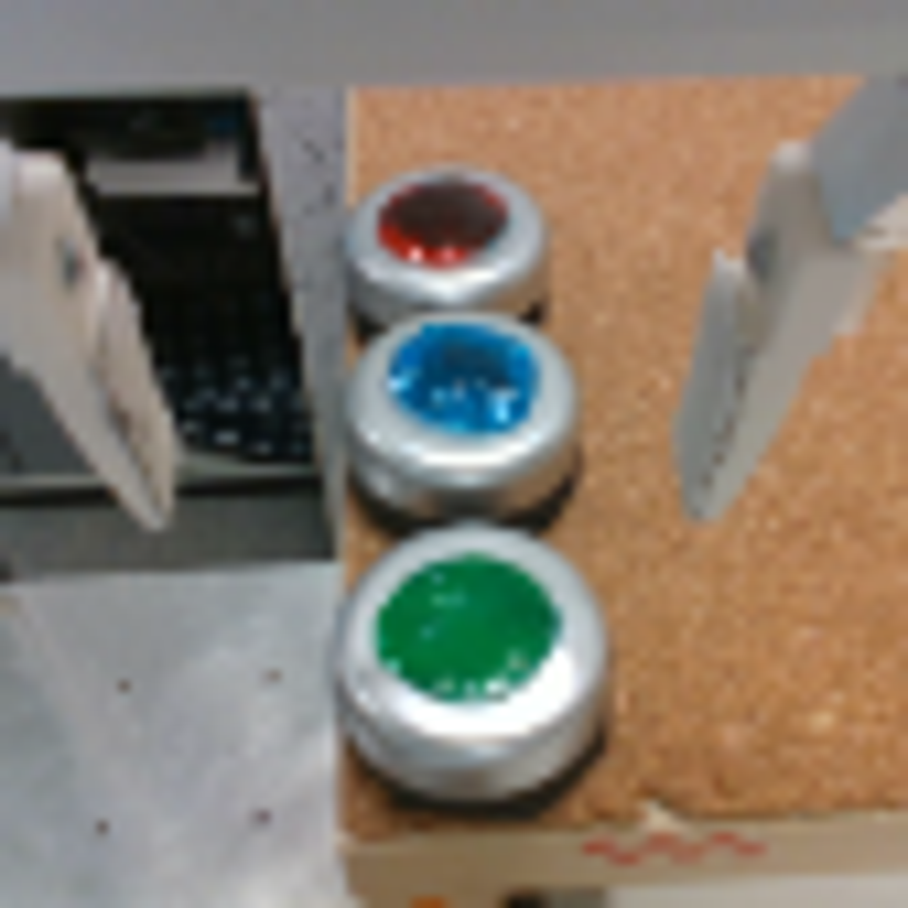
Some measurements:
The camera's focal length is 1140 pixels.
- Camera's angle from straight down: 40°
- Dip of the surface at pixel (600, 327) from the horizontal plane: 0°
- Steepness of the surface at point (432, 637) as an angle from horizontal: 13°
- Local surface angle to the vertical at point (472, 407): 82°
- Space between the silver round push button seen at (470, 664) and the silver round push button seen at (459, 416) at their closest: 1.6 centimeters
